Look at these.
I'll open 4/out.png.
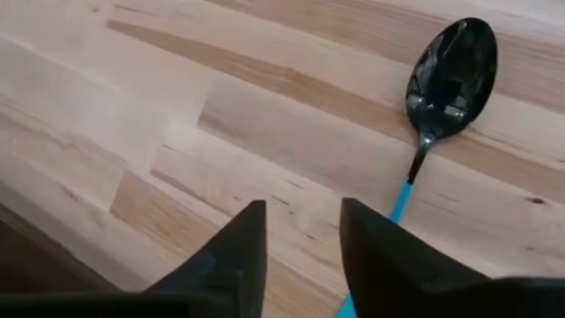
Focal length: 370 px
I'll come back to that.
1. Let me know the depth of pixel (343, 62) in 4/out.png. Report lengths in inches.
9.3 inches
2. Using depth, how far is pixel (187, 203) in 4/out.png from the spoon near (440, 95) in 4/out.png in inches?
7.1 inches
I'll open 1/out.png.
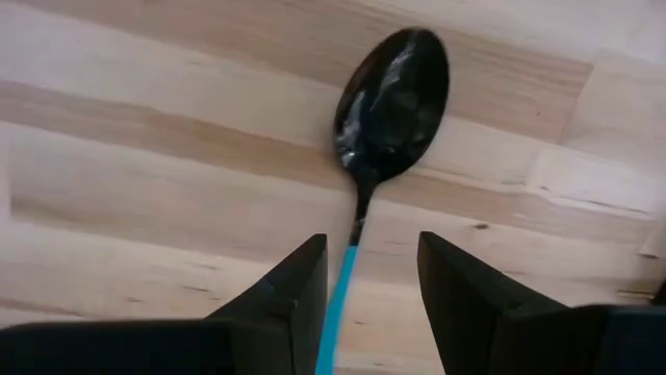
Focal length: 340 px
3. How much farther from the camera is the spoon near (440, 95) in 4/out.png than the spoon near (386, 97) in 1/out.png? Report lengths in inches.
3.2 inches
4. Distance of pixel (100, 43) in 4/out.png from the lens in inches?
11.4 inches
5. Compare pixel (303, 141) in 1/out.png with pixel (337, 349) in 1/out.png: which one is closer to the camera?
Pixel (303, 141) in 1/out.png
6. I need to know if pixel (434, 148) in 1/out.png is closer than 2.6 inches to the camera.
No
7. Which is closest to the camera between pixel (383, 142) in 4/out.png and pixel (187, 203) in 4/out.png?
Pixel (383, 142) in 4/out.png
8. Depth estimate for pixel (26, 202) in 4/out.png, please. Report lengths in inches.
12.1 inches
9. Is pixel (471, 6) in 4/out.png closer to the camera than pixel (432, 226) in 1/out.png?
No
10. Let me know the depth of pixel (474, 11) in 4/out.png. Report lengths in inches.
8.5 inches
